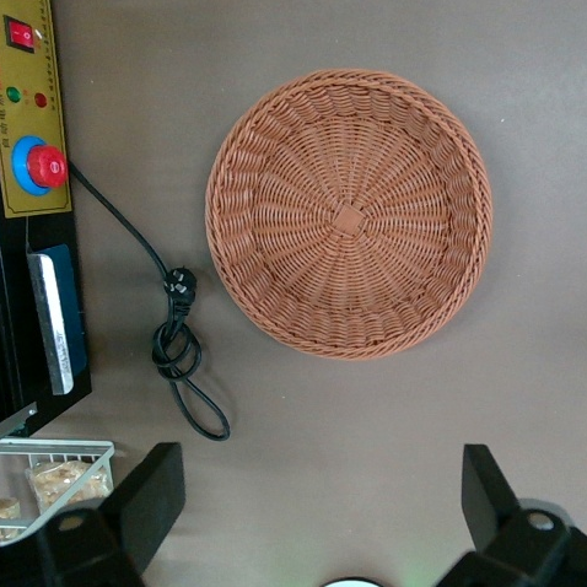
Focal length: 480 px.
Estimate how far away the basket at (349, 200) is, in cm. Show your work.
Physical span: about 28.8 cm
Opposite edges: (349, 70), (349, 359)
Span in the image = 359 - 70 = 289 px
Depth = focal length * physical span / span in the image = 480 * 28.8 / 289 = 47.8 cm
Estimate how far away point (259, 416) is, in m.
0.603
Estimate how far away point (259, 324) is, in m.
0.517
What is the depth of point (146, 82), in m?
0.510
